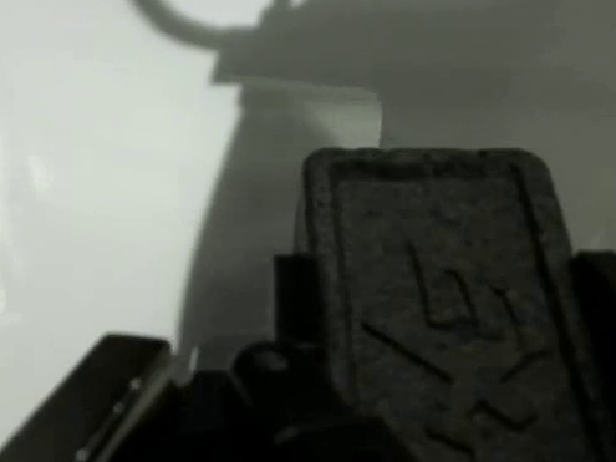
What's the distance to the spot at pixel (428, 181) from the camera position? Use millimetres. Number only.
173
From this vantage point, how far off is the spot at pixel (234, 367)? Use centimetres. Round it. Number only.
12
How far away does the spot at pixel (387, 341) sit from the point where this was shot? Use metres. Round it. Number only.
0.15
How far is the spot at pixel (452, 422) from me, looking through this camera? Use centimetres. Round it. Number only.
14
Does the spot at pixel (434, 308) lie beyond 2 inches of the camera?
Yep
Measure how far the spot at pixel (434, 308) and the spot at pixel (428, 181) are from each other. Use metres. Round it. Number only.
0.03
